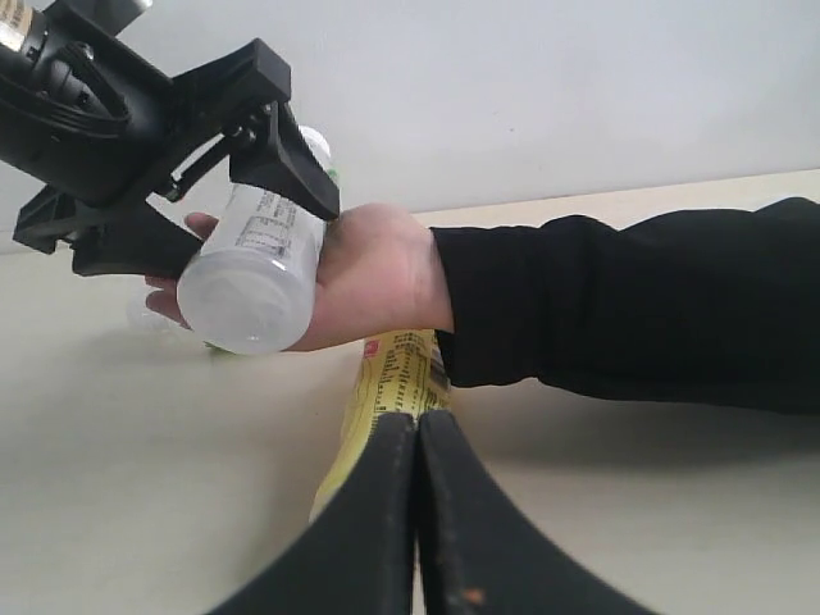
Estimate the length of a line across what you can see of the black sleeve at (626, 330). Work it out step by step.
Physical span: about 8.2 cm
Opposite edges: (626, 229), (626, 399)
Apparent span = 399 - 229 = 170 px
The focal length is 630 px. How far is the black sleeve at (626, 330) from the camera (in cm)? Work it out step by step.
Depth = focal length * physical span / apparent span = 630 * 8.2 / 170 = 30.4 cm
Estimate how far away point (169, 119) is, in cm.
24.9
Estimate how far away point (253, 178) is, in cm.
25.6
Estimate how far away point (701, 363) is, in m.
0.296
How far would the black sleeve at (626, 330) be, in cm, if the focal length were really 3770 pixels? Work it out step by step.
Depth = focal length * physical span / apparent span = 3770 * 8.2 / 170 = 181.8 cm
